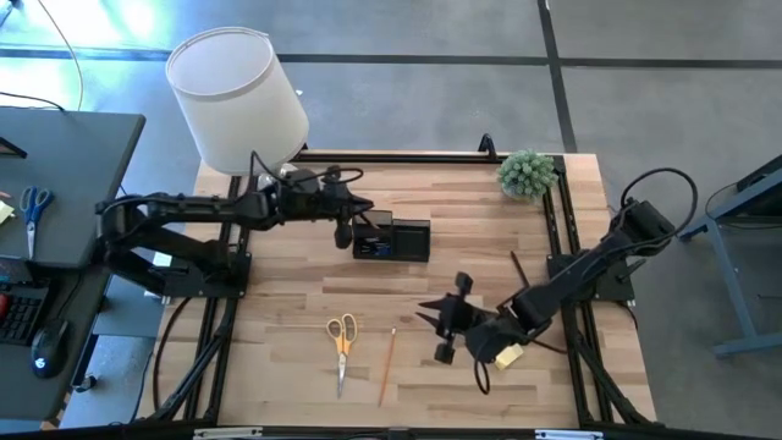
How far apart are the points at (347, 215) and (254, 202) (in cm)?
19.7
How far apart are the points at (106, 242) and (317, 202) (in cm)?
38.3
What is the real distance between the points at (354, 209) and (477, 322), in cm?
35.8
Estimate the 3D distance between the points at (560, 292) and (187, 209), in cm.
68.2
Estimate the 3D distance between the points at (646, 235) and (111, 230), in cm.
92.3
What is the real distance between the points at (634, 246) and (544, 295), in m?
0.164
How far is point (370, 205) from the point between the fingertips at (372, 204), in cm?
1.2
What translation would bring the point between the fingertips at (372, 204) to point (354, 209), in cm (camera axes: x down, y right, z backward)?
1.3, -3.7, 4.2
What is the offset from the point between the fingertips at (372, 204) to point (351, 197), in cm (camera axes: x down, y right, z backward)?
-1.5, -4.6, 3.7
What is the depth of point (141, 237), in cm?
68.5
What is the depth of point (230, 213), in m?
0.755
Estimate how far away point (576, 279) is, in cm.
66.5
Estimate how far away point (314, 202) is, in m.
0.840
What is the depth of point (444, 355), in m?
0.736
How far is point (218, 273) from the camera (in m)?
0.910
